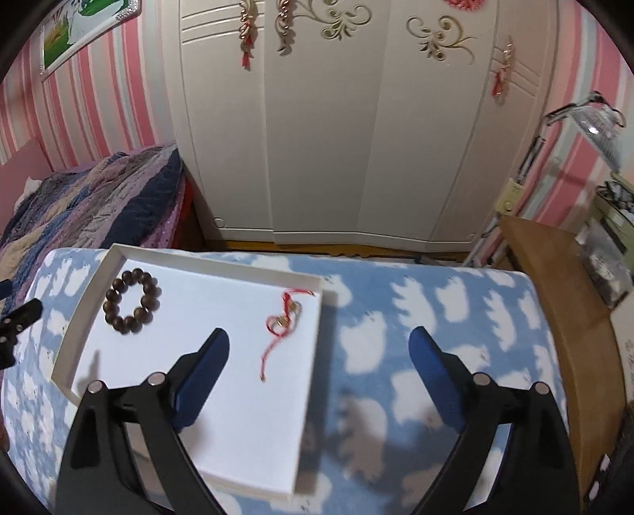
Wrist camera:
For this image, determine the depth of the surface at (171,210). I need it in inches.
32.8 in or so.

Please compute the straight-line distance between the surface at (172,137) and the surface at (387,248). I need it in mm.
I'd say 1621 mm.

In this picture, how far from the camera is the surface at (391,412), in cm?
It's 21.1 cm away.

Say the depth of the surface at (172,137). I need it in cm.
About 133.3 cm.

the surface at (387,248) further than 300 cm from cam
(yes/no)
No.

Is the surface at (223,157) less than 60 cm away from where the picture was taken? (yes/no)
No.

